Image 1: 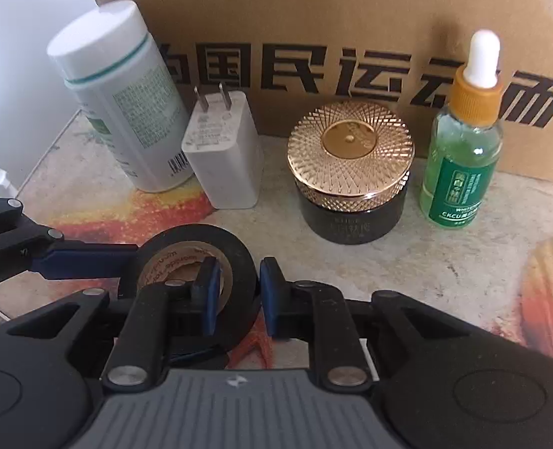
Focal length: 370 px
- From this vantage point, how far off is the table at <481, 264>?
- It's 163 mm away.
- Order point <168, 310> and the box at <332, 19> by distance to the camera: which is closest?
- Point <168, 310> is nearer the lens.
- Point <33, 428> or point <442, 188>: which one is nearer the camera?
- Point <33, 428> is nearer the lens.
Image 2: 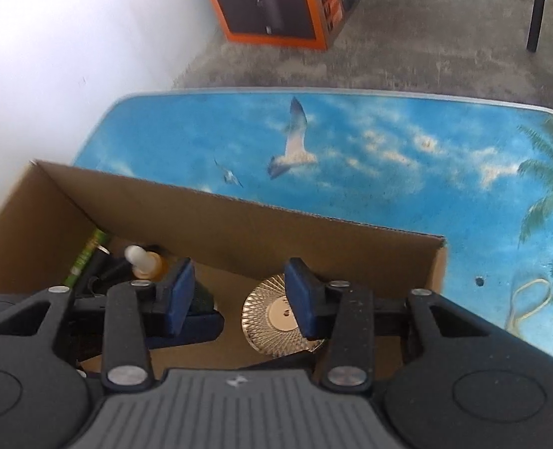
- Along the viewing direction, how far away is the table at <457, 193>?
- I'd say 298 mm.
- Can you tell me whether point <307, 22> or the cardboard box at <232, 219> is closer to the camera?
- The cardboard box at <232, 219> is the nearer one.
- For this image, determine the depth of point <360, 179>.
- It's about 329 mm away.
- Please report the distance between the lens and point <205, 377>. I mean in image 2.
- Roughly 59 mm from the viewpoint.
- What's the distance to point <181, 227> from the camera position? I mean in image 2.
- I'd say 267 mm.
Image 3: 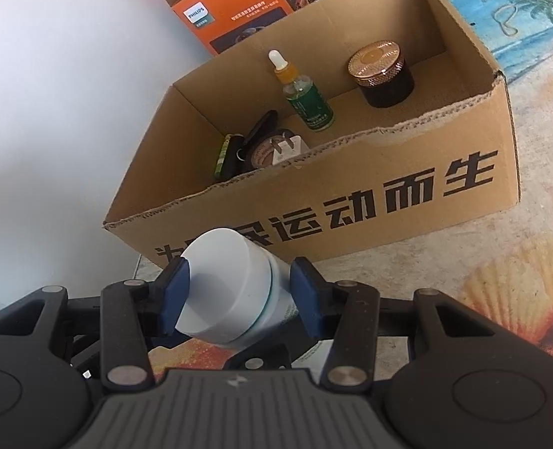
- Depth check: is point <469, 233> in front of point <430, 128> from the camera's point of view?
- no
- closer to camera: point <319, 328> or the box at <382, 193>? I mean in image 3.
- Going with point <319, 328>.
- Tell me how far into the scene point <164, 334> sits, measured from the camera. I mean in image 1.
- Depth: 74 mm.
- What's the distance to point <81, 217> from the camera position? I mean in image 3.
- I'd say 930 mm.
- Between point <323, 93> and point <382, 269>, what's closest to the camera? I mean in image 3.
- Point <382, 269>, it seems.
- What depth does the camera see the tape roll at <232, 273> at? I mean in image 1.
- About 147 mm.
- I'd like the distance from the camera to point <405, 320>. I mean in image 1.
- That's 80 mm.
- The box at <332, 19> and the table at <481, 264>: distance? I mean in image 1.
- Best guess: 134 mm.
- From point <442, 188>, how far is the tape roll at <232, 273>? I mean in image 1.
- Roughly 98 mm in a straight line.
